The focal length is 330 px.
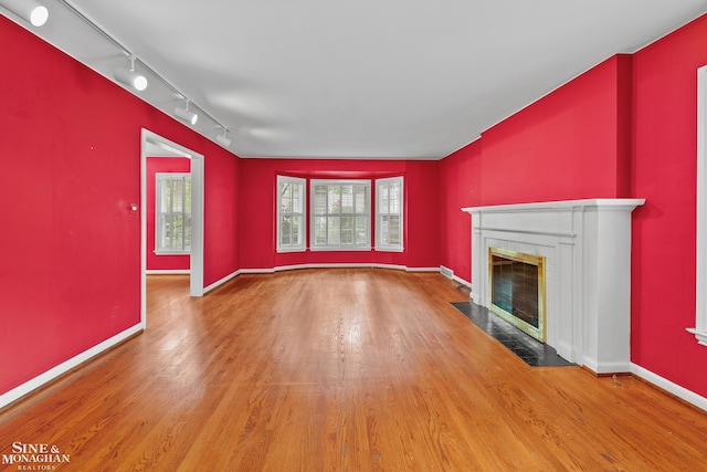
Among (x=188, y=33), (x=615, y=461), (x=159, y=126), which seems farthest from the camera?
(x=159, y=126)

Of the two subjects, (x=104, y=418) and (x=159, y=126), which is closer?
(x=104, y=418)

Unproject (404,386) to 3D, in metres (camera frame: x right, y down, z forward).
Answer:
(0.37, 1.09, 2.36)

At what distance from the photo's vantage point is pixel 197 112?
3.98 metres

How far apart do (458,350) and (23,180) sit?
359 centimetres

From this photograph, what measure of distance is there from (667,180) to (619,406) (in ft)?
5.22

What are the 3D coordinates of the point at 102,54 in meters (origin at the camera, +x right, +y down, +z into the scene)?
(-2.00, -1.44, 2.59)

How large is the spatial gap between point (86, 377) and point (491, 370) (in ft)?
10.3

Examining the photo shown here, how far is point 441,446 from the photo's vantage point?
1.75 meters

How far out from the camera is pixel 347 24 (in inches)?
88.6

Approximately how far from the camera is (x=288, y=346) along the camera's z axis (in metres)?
3.12

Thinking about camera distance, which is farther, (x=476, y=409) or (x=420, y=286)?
(x=420, y=286)

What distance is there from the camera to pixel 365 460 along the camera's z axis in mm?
1637

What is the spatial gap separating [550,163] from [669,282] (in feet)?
4.92

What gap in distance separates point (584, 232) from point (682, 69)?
124 centimetres

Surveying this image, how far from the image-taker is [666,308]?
232 cm

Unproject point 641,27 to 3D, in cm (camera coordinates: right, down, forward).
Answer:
(196, -142, 222)

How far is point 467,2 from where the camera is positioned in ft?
6.64

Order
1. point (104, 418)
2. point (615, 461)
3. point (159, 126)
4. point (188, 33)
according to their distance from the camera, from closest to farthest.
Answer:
point (615, 461), point (104, 418), point (188, 33), point (159, 126)

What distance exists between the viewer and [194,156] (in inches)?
194

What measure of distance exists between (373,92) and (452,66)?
2.87 ft

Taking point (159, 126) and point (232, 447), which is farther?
point (159, 126)

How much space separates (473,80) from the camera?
123 inches
